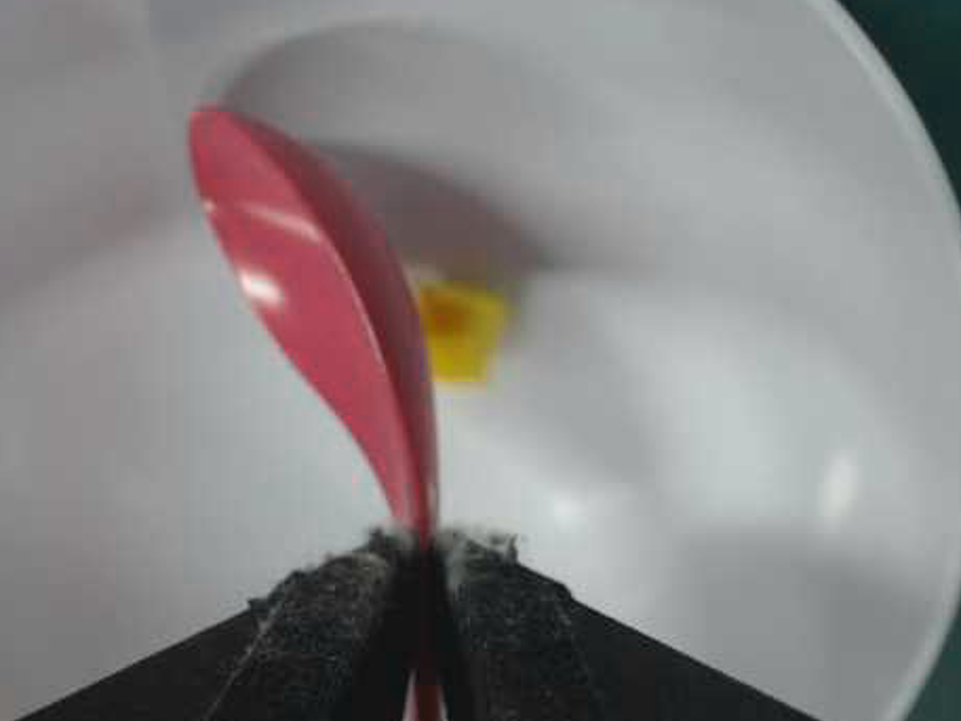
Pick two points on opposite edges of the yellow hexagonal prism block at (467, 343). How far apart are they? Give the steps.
Real size ≈ 1.6 cm
Edges: (463, 284), (471, 382)
Apparent size = √((471 - 463)² + (382 - 284)²) = 98 px
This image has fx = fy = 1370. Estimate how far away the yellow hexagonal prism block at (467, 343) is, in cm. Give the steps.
Distance from the camera = focal length · real size / apparent size = 1370 · 1.6 / 98 = 22.4 cm
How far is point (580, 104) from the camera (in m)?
0.210
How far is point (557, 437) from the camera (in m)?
0.229
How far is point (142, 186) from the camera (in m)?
0.210
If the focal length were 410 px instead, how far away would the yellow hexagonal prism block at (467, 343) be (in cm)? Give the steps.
Distance from the camera = focal length · real size / apparent size = 410 · 1.6 / 98 = 6.7 cm
